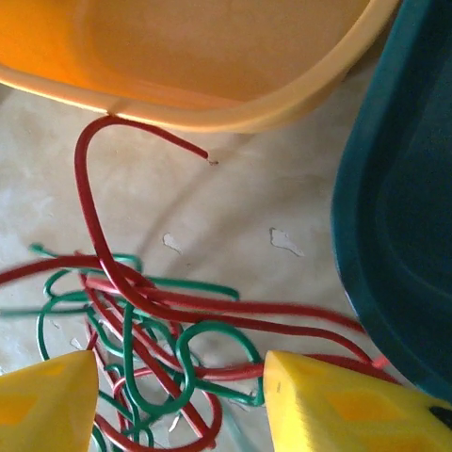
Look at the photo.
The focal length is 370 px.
[request] Could you work out how far sideways the hand must move to line up with the dark teal plastic tub at [406, 211], in m? Roughly is fine.
[reply] right by 0.08
[request] How much more must the gripper move forward for its fingers to be level with the orange tub at [188, 65], in m? Roughly is fine. Just the number.
[reply] 0.12
[request] Distance from the jaw tips to the dark teal plastic tub at [406, 211] along the approach axis, in m? Roughly is fine. Just the number.
[reply] 0.06
[request] Give me the in-plane correction for aiming the gripper at the orange tub at [188, 65]. [m] Roughly is fine.
[reply] right by 0.00; up by 0.07
